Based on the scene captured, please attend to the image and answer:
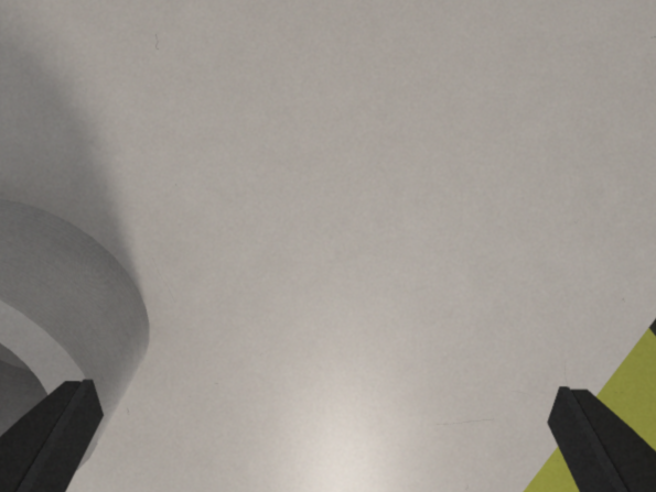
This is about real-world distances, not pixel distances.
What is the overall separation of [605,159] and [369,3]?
95 millimetres

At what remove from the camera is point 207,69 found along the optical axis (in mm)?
160

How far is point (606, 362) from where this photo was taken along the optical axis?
8.35 inches

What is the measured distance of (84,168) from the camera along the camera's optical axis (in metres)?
0.180

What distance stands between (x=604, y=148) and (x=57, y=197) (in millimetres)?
199

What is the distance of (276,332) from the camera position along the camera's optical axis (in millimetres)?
215

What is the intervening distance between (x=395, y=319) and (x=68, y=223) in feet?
0.449

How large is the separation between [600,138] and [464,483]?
187mm

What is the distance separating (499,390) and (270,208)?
13.3 cm

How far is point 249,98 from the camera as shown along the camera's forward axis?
164 mm

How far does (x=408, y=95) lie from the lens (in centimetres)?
16.0

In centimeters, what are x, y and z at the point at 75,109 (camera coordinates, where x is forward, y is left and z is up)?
(16.9, 8.8, 4.8)

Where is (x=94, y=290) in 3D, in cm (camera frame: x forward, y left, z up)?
(18.3, 8.7, -1.6)

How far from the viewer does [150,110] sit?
0.550ft

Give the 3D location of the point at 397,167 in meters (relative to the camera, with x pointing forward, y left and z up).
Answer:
(0.173, -0.025, 0.028)

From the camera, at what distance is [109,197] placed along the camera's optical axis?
186mm

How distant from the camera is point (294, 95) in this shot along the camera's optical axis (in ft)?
0.532
